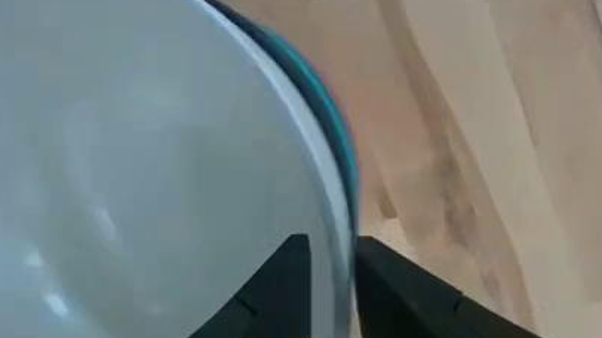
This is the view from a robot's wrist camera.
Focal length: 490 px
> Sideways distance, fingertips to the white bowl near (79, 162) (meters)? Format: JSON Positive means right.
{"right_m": -0.079}
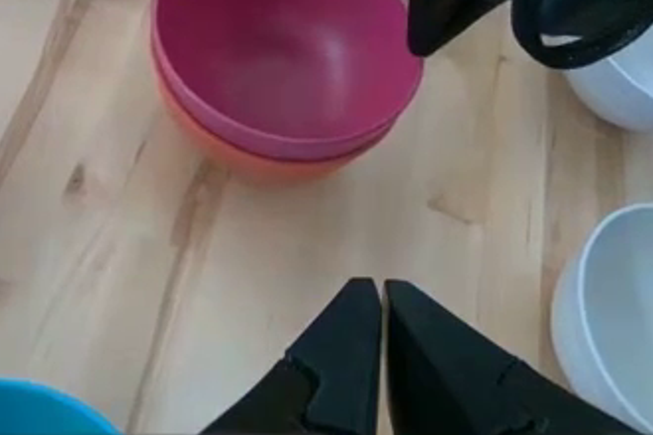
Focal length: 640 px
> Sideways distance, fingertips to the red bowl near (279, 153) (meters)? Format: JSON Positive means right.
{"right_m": -0.033}
